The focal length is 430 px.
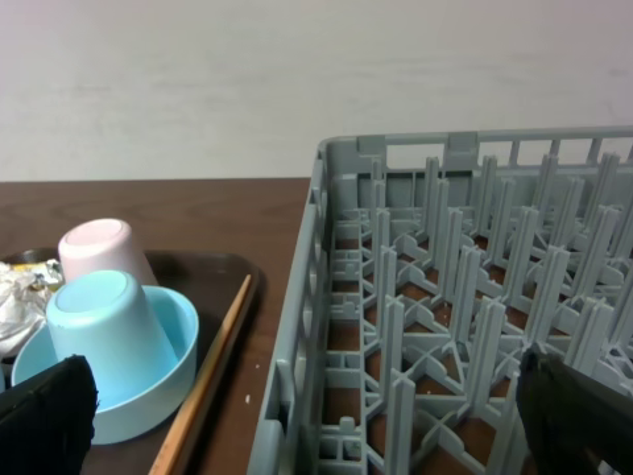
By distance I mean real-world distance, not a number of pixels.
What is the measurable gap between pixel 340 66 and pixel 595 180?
311 millimetres

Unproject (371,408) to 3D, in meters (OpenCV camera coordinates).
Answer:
(0.033, 0.105, 0.265)

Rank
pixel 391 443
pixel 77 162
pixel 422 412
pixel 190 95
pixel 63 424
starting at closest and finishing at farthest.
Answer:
pixel 63 424
pixel 391 443
pixel 422 412
pixel 190 95
pixel 77 162

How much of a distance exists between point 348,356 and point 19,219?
0.516 meters

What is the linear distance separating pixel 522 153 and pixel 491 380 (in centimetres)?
31.5

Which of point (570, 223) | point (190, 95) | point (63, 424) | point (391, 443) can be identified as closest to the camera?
point (63, 424)

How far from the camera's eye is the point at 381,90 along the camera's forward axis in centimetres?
54.9

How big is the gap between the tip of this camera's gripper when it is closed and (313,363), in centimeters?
16.2

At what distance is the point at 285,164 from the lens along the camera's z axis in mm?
615

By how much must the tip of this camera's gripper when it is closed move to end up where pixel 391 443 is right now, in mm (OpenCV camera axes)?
(42, 70, 123)

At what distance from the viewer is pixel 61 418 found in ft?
0.266

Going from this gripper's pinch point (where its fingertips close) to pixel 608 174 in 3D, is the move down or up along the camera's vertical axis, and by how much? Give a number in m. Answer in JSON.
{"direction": "up", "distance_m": 0.091}

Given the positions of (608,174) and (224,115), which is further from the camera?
(224,115)

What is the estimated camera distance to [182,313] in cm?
29.7

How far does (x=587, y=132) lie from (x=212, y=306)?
0.395 m

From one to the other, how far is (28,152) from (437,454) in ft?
2.348

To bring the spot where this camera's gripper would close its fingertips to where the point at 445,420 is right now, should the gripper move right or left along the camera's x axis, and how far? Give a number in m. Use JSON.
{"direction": "right", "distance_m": 0.078}

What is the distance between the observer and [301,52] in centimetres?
53.6

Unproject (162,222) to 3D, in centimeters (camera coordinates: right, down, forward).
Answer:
(-19.4, -1.9, 53.1)

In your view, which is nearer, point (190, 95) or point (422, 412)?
point (422, 412)

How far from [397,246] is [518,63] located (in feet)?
0.922

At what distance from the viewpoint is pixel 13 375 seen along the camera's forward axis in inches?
10.15

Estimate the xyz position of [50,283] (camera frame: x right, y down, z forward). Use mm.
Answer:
(-224, 38, 349)

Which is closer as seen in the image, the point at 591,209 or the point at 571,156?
the point at 591,209

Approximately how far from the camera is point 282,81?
55.7cm

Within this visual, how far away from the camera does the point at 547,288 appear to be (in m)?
0.281

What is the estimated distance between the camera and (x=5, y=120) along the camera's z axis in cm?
63.0
